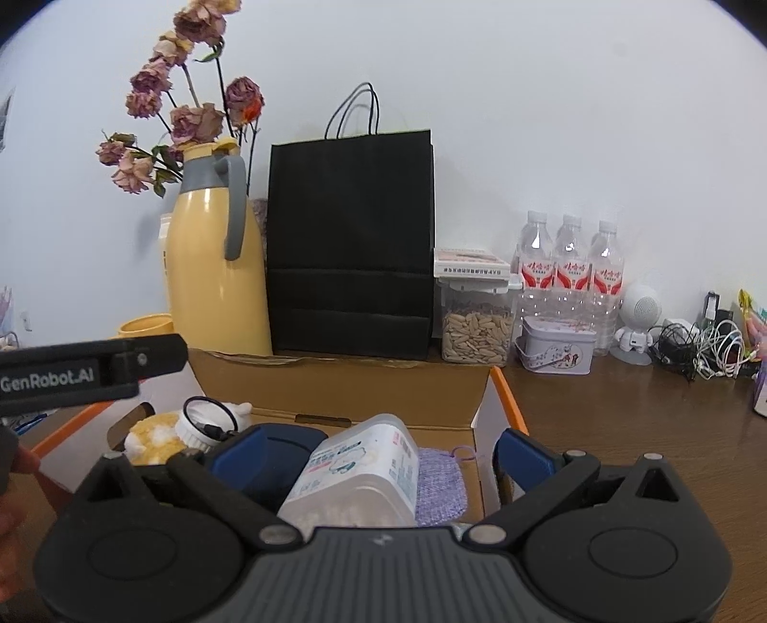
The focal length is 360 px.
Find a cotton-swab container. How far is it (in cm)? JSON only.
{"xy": [364, 469], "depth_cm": 15.0}
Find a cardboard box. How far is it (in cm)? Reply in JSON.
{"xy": [334, 383], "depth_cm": 33.7}
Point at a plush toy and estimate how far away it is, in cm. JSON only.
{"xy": [153, 431], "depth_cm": 22.0}
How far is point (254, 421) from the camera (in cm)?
34.4
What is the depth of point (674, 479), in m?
0.063
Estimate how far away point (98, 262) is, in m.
0.732
